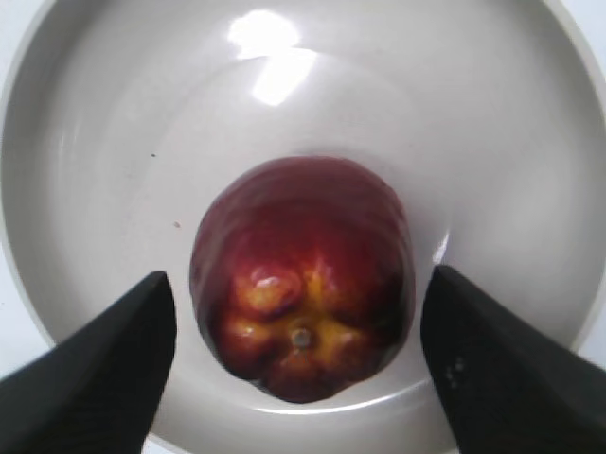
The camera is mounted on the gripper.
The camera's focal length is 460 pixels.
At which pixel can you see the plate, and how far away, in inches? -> (85,143), 7 inches
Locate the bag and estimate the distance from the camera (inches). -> I can't spot any bag.
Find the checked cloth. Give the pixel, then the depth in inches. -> I don't see any checked cloth in this image.
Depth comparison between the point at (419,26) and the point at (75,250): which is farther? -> The point at (75,250).
